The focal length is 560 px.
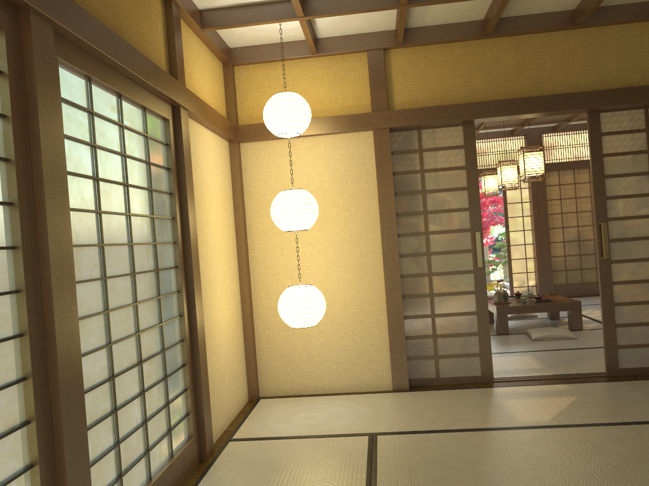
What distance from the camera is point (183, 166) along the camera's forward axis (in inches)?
138

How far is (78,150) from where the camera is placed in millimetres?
2397

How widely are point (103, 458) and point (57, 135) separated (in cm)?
136

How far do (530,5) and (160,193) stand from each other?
322cm

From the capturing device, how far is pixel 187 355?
3.42 metres

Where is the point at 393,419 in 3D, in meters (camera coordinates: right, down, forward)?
(0.49, 1.26, 4.02)

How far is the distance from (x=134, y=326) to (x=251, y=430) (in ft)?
5.18

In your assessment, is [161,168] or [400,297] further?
[400,297]

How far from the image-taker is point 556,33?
4638mm

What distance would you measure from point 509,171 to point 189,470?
5.56m

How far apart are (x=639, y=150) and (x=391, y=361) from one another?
273 cm

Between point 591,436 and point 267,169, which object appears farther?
point 267,169

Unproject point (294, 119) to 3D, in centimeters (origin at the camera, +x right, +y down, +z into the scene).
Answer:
(-22, -89, 403)

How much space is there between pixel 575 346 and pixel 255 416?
3.56m

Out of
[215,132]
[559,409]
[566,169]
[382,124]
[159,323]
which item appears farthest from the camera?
[566,169]

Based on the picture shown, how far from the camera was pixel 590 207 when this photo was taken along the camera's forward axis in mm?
9765

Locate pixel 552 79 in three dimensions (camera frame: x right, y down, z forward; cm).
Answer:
(188, -135, 464)

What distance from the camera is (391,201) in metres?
4.74

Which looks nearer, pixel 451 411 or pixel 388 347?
pixel 451 411

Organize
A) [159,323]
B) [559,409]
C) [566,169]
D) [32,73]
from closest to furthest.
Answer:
1. [32,73]
2. [159,323]
3. [559,409]
4. [566,169]

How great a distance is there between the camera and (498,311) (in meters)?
6.86

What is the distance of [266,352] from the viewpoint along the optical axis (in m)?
4.91

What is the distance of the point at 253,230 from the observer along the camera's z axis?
4908 millimetres
